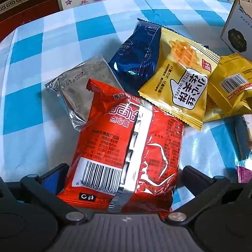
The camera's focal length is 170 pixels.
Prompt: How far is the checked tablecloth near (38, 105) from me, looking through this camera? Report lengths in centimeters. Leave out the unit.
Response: 17.6

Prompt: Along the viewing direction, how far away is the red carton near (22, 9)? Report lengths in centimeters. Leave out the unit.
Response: 32.9

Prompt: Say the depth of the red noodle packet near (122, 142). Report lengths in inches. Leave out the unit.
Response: 4.6

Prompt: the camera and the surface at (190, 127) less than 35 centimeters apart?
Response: yes

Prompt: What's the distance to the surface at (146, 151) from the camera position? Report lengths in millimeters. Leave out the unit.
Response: 121

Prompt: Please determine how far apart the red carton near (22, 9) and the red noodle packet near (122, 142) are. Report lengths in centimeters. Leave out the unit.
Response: 48.0

